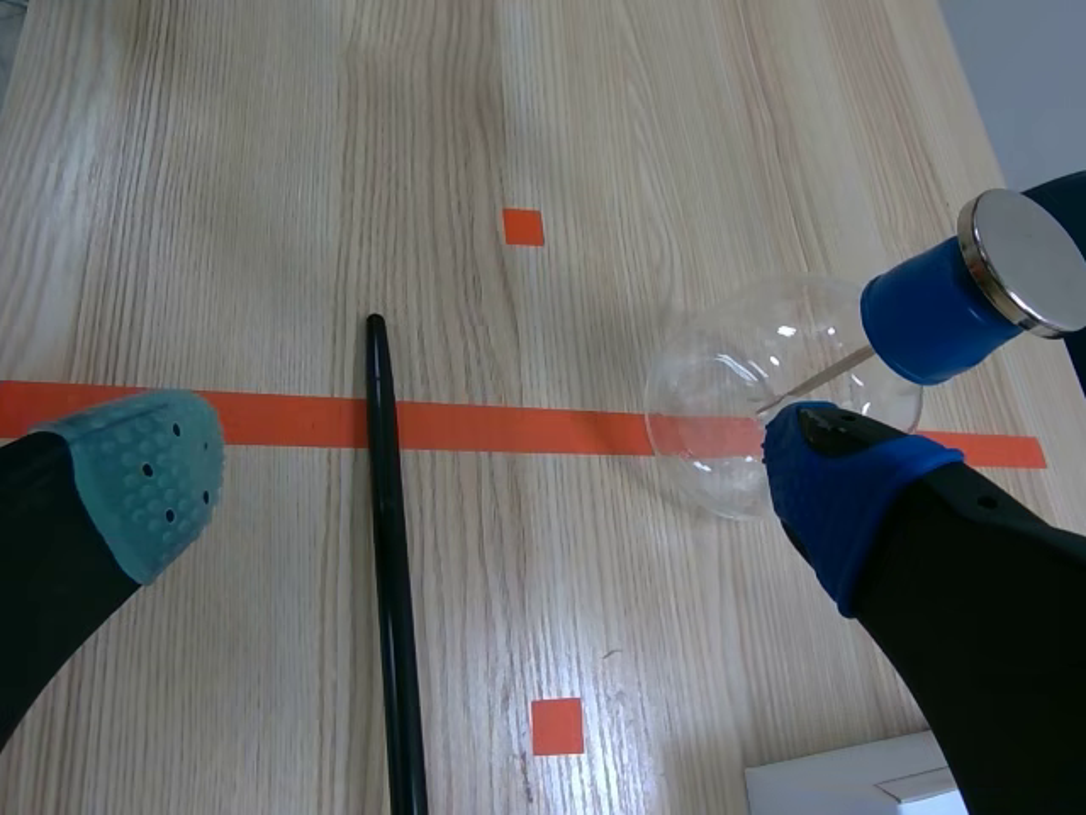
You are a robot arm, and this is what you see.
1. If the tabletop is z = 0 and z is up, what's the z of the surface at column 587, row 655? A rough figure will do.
0 centimeters
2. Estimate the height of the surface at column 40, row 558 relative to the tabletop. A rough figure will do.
16 centimeters
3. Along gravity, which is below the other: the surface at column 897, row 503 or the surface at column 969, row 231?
the surface at column 969, row 231
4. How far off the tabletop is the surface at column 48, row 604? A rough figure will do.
16 centimeters
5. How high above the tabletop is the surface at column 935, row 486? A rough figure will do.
20 centimeters
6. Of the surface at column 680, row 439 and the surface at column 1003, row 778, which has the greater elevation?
the surface at column 1003, row 778
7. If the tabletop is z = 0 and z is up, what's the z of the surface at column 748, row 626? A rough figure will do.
0 centimeters
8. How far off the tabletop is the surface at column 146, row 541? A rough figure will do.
15 centimeters
